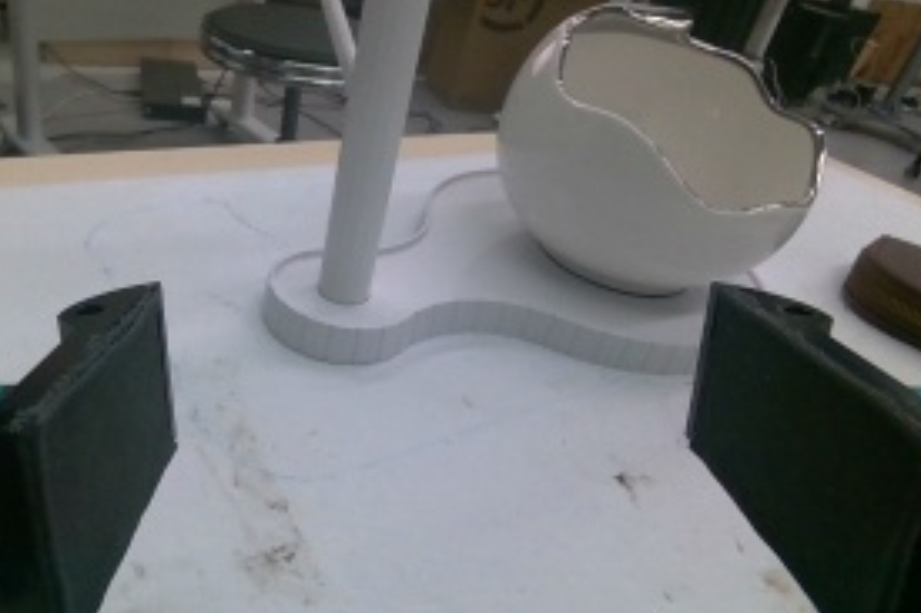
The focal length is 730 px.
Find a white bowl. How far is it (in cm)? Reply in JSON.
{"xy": [661, 169], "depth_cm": 26.3}
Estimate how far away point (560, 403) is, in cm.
27.0
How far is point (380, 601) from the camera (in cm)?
18.7
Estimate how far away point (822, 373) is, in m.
0.081
